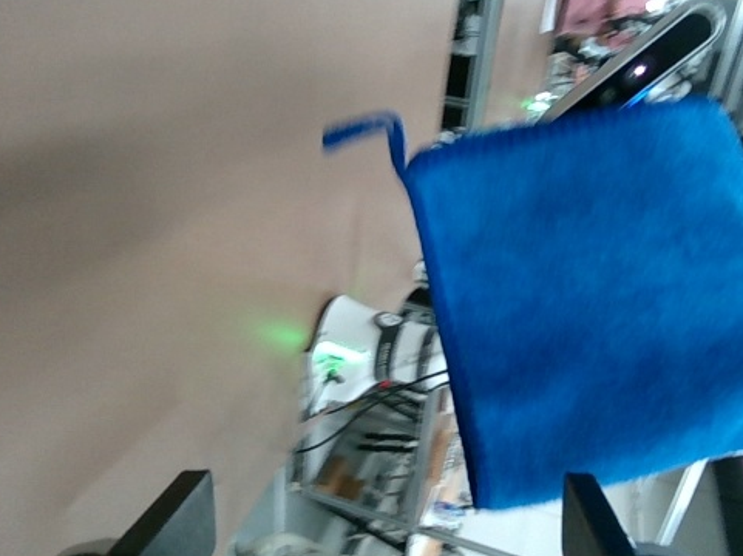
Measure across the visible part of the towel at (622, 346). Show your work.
Actual span ≈ 14.1 cm
Endpoints: (529, 125), (673, 467)
Span in pixels = √((673 - 529)² + (467 - 125)²) = 371 px
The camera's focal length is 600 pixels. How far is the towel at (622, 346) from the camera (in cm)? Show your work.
Depth = focal length · actual span / span in pixels = 600 · 14.1 / 371 = 22.8 cm
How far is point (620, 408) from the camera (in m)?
0.20
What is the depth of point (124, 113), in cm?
51.1
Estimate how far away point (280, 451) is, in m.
1.03
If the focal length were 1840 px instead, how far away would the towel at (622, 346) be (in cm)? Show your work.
Depth = focal length · actual span / span in pixels = 1840 · 14.1 / 371 = 69.9 cm
